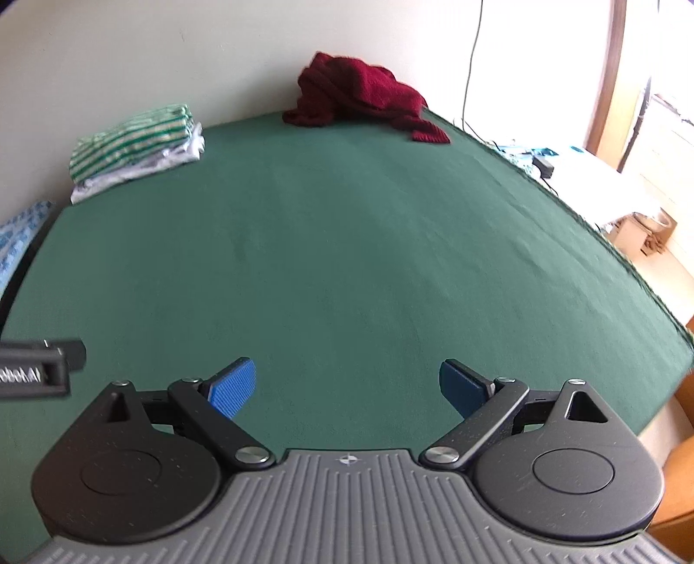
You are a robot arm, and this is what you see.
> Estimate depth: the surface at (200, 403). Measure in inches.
About 3 inches
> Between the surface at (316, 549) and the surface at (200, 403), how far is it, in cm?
About 5 centimeters
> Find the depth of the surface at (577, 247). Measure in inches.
About 13 inches
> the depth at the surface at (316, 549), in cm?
About 3 centimeters
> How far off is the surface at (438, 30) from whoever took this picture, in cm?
About 58 centimeters
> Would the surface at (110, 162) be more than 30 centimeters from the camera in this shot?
Yes
